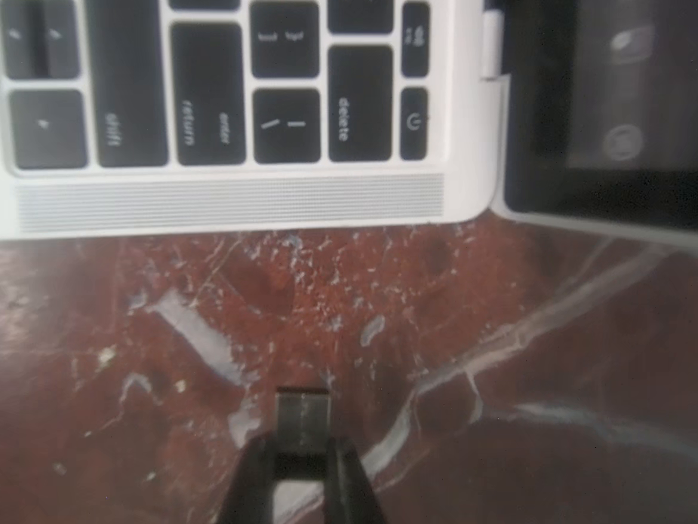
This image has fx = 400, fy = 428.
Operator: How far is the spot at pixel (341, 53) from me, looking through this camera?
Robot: 9.6 cm.
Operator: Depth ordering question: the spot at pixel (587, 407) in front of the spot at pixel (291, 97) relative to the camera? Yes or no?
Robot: No.
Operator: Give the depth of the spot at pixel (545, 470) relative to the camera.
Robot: 15.1 cm.
